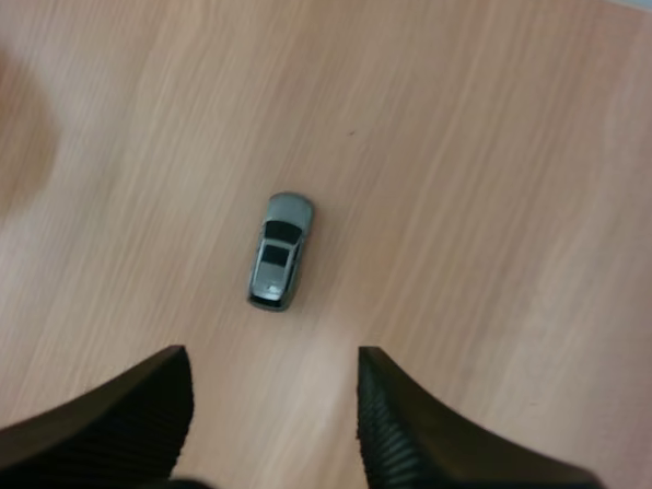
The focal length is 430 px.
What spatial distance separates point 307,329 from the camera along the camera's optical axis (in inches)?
9.84

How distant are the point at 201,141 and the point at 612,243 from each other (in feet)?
0.804

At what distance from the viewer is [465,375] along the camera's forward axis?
0.239 meters

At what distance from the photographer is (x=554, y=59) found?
241 millimetres

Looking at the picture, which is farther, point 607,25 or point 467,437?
point 607,25

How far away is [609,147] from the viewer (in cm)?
23.6

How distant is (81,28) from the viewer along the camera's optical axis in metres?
0.273

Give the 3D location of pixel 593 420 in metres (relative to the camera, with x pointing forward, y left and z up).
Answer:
(0.231, -0.147, -0.097)

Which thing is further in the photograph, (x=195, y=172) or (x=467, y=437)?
(x=195, y=172)

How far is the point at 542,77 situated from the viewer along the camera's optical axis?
9.51 inches

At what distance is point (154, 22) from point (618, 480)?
1.254ft

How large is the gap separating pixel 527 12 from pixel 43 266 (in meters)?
0.334

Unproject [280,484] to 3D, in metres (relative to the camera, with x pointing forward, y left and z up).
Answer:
(0.247, 0.027, -0.142)

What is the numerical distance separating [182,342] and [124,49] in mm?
190

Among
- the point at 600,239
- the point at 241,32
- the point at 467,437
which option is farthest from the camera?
the point at 241,32

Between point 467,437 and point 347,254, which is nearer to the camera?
point 467,437

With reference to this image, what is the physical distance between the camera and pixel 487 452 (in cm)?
6.8

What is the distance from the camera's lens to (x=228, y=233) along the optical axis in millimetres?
257

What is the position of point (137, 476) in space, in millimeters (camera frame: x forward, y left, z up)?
(94, 43, -52)

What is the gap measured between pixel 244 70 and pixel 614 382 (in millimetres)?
279

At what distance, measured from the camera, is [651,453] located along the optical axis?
8.95 inches

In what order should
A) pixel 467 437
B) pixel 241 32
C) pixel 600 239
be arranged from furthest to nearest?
pixel 241 32 → pixel 600 239 → pixel 467 437

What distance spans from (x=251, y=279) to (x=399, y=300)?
8.6 cm
